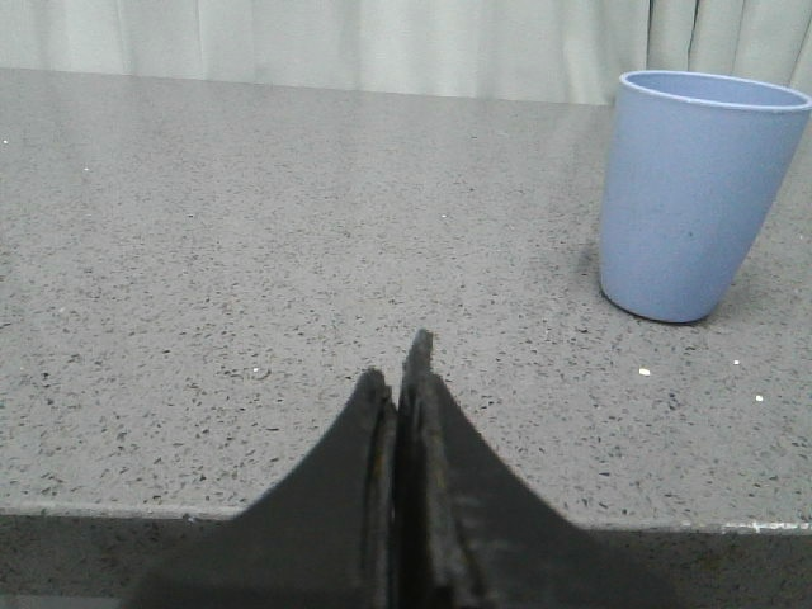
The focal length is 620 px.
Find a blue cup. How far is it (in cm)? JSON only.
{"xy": [692, 193], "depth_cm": 26.1}
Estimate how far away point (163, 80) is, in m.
0.732
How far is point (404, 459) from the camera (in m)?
0.105
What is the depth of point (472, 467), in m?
0.083
